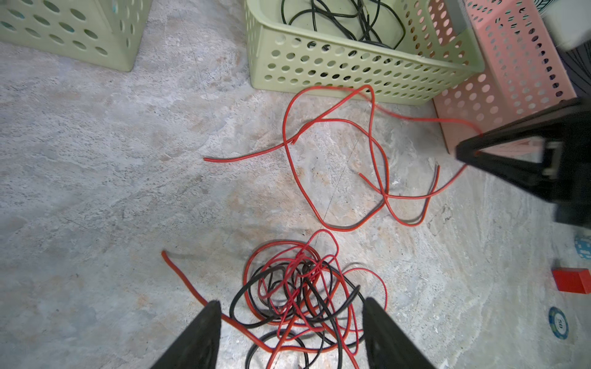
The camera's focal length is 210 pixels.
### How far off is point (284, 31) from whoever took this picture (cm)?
17 cm

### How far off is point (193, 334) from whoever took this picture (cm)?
7 cm

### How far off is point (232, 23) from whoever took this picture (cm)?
25 cm

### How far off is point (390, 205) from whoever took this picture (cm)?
26 cm

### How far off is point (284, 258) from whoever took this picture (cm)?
20 cm

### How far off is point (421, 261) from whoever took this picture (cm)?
26 cm

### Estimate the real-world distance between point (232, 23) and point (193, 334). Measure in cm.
30 cm

